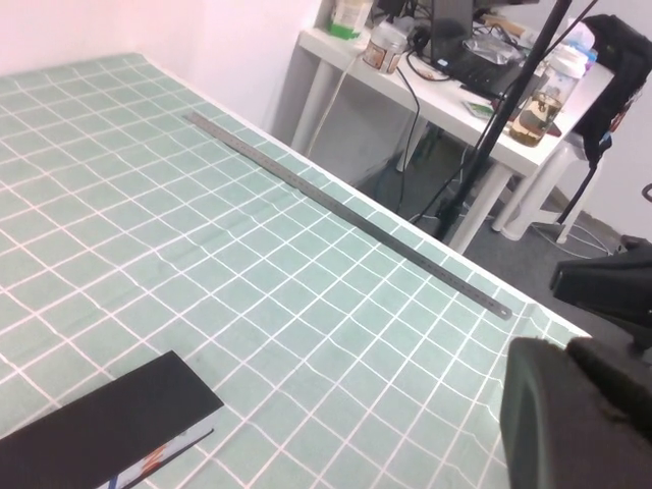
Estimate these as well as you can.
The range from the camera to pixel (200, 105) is 92 cm.
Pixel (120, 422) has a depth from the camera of 45 cm.
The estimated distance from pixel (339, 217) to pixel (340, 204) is 3 cm.
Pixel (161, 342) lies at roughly 56 cm from the camera.
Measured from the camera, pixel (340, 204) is 84 cm away.
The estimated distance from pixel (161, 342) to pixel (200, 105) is 47 cm.
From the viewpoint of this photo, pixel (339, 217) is 82 cm away.
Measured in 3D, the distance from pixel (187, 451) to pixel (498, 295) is 47 cm.
